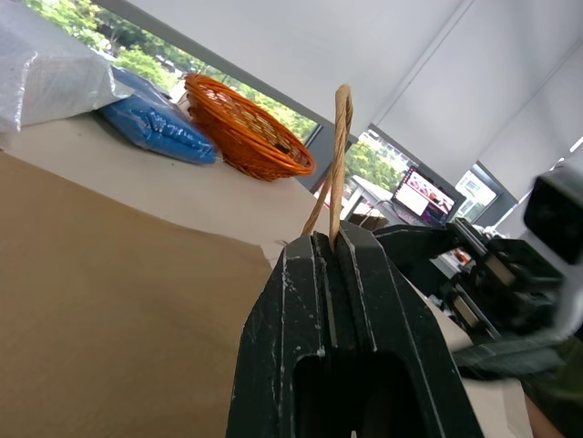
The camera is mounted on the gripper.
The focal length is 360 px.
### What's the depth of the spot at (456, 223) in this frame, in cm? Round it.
Around 20 centimeters.

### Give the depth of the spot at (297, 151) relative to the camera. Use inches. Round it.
Around 30 inches.

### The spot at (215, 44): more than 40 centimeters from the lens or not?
Yes.

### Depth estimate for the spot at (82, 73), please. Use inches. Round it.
Around 14 inches.

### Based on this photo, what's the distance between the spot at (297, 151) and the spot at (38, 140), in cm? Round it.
Around 49 centimeters.

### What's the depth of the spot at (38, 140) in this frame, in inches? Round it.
Around 13 inches.

